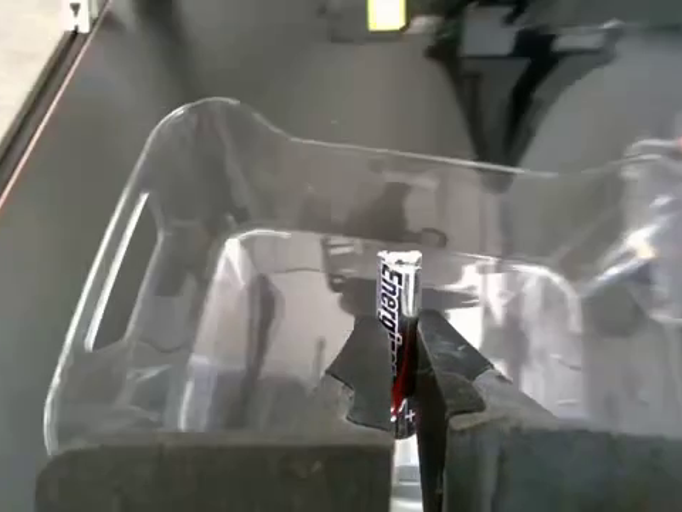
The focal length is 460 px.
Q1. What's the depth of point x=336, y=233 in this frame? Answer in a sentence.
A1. The estimated depth of point x=336, y=233 from the camera is 314 millimetres.

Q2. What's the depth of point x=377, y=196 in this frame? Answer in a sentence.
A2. The estimated depth of point x=377, y=196 from the camera is 328 millimetres.

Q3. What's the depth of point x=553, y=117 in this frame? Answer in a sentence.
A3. The estimated depth of point x=553, y=117 from the camera is 363 millimetres.

